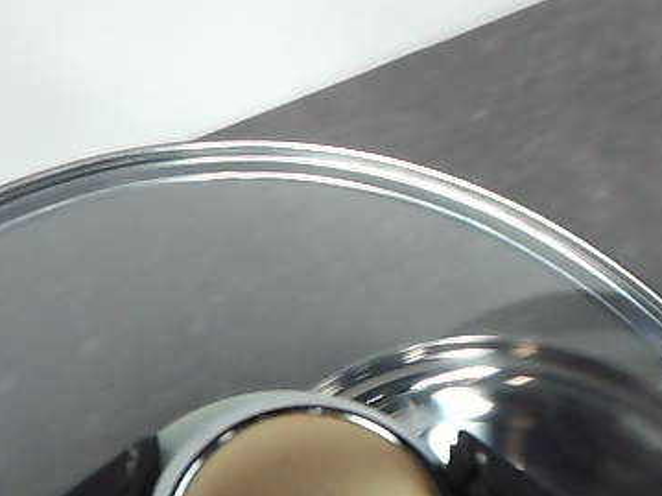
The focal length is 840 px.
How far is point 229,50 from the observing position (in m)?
0.785

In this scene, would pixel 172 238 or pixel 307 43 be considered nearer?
pixel 172 238

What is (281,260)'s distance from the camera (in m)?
0.194

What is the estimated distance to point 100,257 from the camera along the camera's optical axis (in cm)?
18.6

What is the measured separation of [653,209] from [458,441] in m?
0.604

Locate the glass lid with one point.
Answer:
(72, 312)

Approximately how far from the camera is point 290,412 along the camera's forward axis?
0.109m

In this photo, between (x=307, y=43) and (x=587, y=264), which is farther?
(x=307, y=43)

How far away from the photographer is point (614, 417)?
7.21 inches

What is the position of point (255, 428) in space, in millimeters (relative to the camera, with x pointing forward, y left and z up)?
(106, 10, -23)

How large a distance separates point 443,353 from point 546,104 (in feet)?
2.164

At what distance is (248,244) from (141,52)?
1.956 ft

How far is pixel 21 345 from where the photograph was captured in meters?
0.187

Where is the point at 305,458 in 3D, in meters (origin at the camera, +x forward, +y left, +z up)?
(0.105, 0.003, -0.027)

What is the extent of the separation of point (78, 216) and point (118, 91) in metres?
0.605

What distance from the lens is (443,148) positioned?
2.543 ft

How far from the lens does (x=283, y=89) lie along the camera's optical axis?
83.5 centimetres

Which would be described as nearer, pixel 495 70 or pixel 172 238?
pixel 172 238
